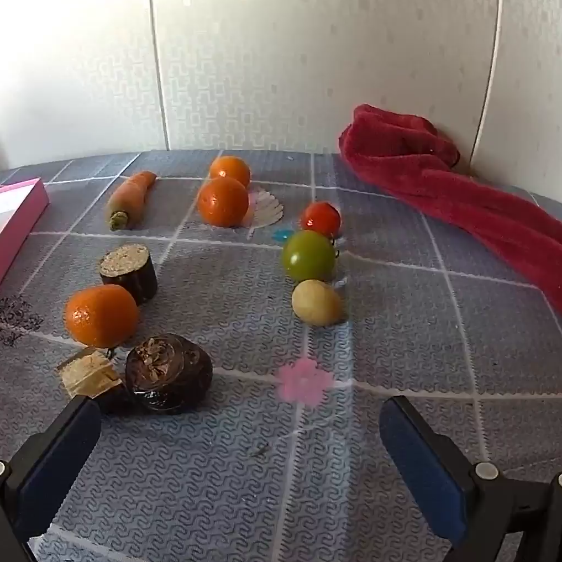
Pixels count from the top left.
- To avoid crossing, the arm entering from the image's right edge should take which object, the dark cut cylinder at (128, 266) or the green tomato at (309, 256)?
- The green tomato.
- From the camera's view, the space between the dark cut cylinder at (128, 266) and the green tomato at (309, 256) lies on which side of the green tomato at (309, 256), left or right?
- Left.
